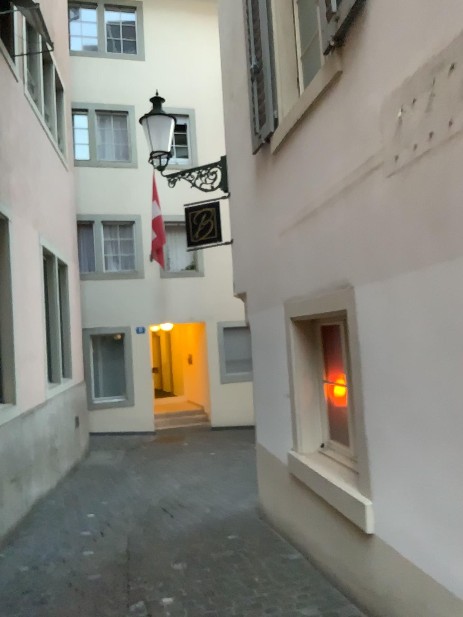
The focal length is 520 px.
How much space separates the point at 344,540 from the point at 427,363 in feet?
4.87

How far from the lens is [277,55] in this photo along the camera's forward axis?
417cm

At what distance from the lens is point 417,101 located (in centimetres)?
219

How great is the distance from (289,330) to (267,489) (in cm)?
161

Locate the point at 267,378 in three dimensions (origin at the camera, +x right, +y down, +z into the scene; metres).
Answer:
(0.33, 0.69, 4.67)

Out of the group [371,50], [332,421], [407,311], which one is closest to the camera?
[407,311]

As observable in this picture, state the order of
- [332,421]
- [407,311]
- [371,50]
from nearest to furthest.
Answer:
[407,311], [371,50], [332,421]

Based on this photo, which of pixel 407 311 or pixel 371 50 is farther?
pixel 371 50

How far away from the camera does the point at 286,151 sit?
4.02m

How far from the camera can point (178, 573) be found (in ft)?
12.5

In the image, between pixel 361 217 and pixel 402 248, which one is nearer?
pixel 402 248

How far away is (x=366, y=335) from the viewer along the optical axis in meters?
2.79

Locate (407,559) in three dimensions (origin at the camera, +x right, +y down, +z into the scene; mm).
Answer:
(830, 1207, 2436)

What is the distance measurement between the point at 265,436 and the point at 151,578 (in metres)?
1.54

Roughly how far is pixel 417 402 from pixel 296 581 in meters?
1.91

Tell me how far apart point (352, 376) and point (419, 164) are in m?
1.29

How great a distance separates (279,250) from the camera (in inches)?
166

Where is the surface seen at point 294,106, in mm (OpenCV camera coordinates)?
(463, -1424, 3779)

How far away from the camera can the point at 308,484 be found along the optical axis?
12.0 ft

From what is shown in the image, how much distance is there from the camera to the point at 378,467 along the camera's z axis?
2695 millimetres

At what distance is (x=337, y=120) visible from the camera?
9.98ft

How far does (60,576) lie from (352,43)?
13.6 ft
